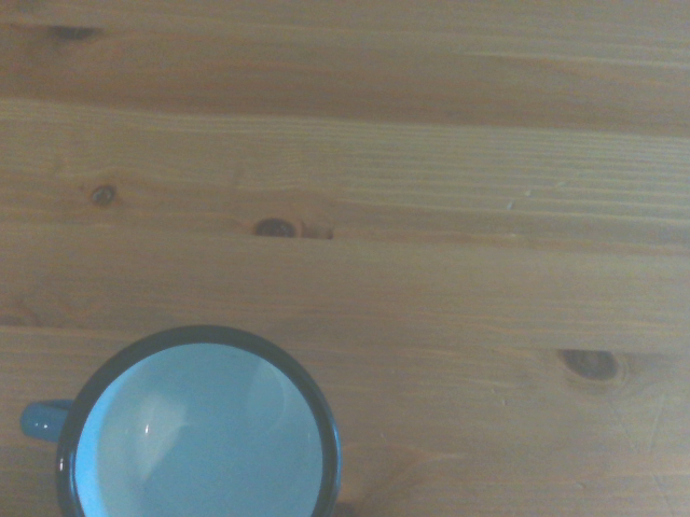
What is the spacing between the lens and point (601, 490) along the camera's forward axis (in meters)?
0.29

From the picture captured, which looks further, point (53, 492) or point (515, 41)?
point (515, 41)

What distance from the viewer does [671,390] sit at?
11.79 inches

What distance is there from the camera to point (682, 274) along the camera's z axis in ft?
1.01

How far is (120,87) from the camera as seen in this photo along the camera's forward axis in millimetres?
309

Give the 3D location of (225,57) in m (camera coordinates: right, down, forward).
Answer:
(-0.055, -0.100, 0.313)

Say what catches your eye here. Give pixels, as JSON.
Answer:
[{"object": "mug", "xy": [199, 431]}]

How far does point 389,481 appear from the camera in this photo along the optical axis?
0.29 m

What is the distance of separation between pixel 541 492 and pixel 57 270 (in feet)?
0.78

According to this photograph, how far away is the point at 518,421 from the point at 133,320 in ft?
0.59

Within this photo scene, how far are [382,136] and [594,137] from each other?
0.334 ft

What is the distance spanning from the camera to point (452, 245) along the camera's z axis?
30.6 cm

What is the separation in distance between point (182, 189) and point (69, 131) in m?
0.06

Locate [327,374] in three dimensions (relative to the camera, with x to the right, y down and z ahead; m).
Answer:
(-0.007, 0.049, 0.295)

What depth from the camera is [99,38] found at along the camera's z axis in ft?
1.02

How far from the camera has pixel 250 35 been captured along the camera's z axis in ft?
1.03

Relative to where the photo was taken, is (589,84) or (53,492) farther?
(589,84)
